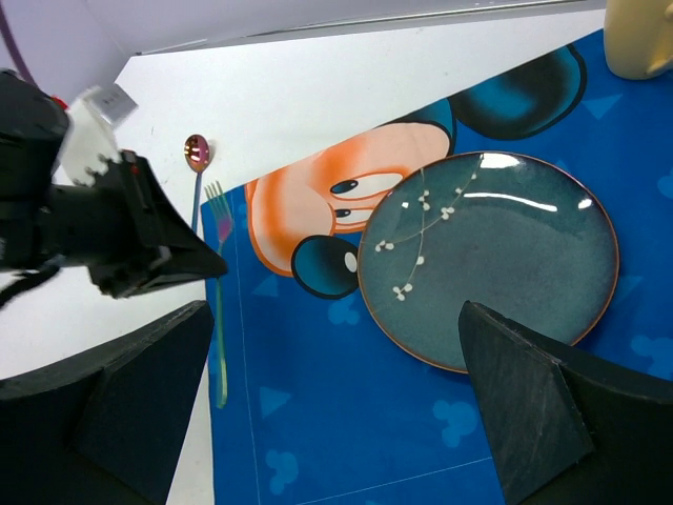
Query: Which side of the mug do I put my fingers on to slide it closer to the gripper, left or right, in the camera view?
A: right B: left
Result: A
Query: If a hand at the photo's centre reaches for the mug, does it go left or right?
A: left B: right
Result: B
